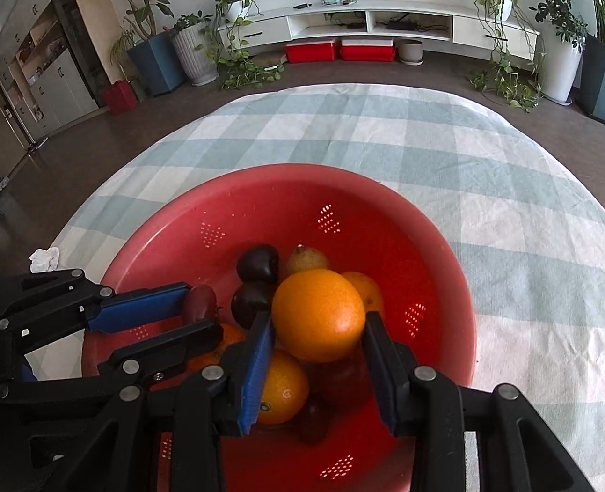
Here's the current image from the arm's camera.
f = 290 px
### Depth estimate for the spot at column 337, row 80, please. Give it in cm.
145.8 centimetres

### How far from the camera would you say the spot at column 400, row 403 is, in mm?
67 millimetres

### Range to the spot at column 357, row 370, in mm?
120 millimetres

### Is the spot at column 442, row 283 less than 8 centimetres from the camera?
no

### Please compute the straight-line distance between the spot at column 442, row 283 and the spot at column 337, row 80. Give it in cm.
167.2 centimetres

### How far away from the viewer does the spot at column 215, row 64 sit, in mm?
1804 millimetres

